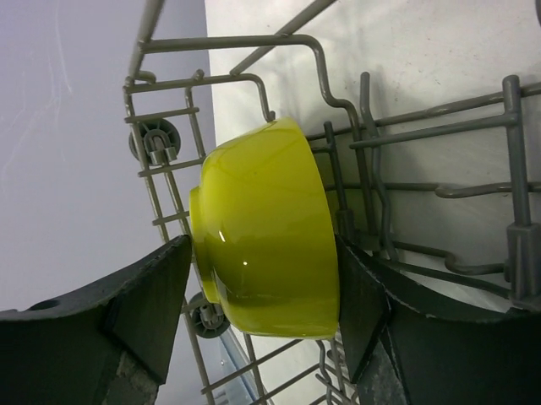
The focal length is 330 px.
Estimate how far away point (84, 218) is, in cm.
34.8
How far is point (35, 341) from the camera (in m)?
0.053
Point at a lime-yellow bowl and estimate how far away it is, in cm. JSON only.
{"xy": [264, 235], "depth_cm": 11.9}
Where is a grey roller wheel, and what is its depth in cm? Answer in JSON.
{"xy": [211, 322], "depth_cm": 21.4}
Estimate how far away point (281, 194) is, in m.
0.122
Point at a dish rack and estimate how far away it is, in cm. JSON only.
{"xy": [156, 155], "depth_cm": 20.0}
